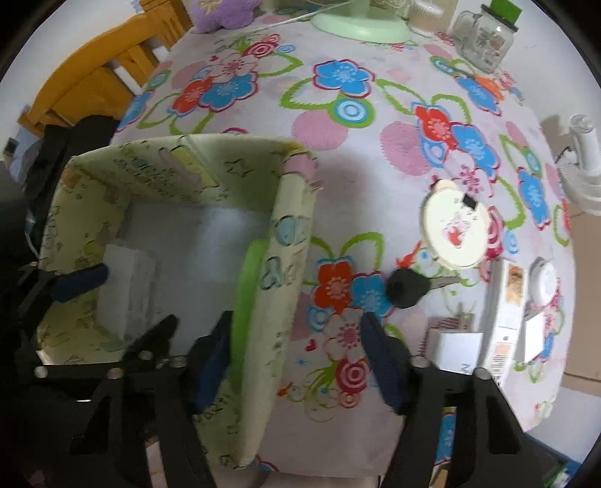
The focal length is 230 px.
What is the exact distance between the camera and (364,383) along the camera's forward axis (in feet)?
0.520

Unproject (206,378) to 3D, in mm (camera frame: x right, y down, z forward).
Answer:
(-33, 44, 70)

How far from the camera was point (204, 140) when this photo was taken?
0.093 metres

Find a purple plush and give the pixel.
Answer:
(222,14)

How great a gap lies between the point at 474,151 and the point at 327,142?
171 millimetres

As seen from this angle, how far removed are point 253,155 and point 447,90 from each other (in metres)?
0.295

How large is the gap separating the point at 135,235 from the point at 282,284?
18.6cm

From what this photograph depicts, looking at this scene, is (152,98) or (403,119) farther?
(152,98)

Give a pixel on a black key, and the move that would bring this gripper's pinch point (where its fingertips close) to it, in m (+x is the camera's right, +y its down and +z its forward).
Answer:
[409, 287], offset (0.085, -0.013, 0.036)

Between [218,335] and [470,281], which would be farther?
[470,281]

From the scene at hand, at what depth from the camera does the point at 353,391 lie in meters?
0.158

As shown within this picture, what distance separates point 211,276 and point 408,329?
0.535ft

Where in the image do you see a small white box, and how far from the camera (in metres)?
(455, 349), 0.136 metres

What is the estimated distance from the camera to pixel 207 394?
0.225 ft

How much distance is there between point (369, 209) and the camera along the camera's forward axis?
0.180 meters

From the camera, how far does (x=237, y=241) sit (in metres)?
0.176

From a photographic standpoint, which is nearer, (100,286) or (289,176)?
(289,176)

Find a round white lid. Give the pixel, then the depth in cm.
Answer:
(456, 225), 16.5 cm

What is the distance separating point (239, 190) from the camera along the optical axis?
14.3 cm

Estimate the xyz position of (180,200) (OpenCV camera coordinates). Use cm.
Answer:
(-10.2, -4.8, 17.6)

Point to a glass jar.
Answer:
[484, 38]

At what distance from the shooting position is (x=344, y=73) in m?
0.208
